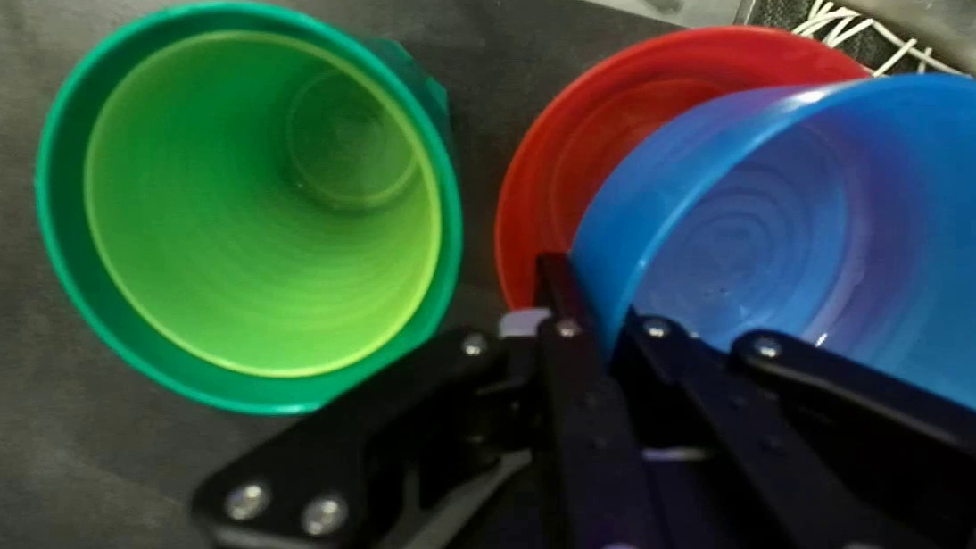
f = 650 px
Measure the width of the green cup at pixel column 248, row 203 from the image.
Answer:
approx. 8.6 cm
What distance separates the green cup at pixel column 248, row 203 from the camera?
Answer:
approx. 19.3 cm
